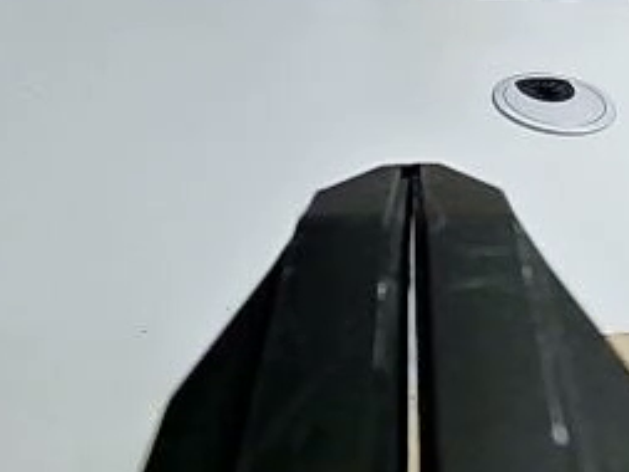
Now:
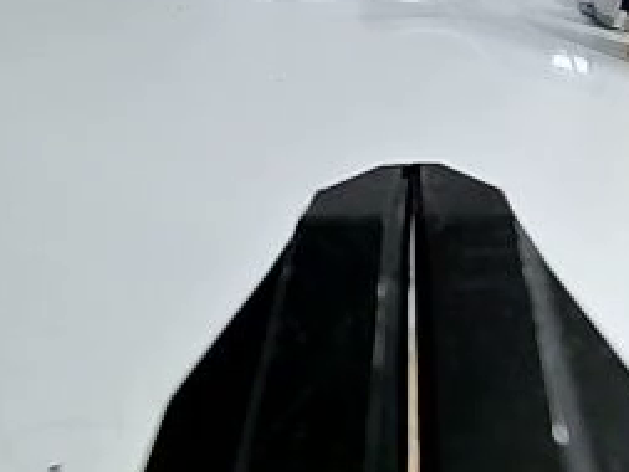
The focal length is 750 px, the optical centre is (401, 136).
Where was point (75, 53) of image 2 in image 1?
out of view
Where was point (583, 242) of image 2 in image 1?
hidden
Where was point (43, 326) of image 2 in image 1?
out of view
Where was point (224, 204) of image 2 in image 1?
[3, 273]
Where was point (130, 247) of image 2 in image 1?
out of view
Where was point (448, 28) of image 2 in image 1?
out of view
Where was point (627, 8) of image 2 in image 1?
out of view
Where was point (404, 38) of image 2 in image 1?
out of view
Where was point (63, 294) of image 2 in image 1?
out of view
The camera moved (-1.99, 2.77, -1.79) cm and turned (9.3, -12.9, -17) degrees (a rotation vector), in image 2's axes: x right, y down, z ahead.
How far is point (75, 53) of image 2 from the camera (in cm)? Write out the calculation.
Same point in image 1: out of view, so can't triangulate
Depth by eye ~ 36.5 cm
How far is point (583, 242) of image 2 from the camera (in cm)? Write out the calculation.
Same point in image 1: hidden, so can't triangulate
Depth by eye ~ 31.0 cm
